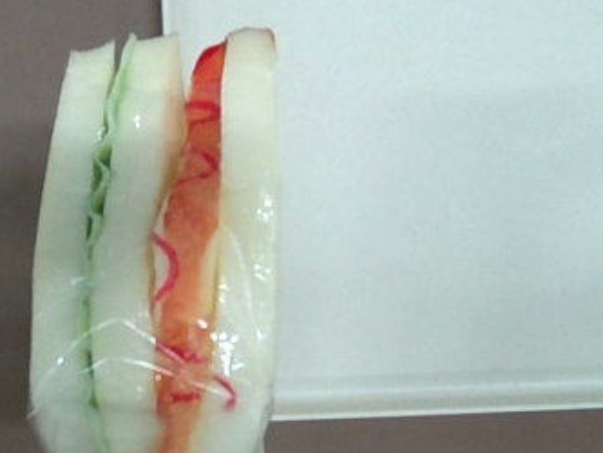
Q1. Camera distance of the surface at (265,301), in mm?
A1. 143mm from the camera.

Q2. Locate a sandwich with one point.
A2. (158,263)

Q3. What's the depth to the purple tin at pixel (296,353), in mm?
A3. This image doesn't seem to have a purple tin in it.

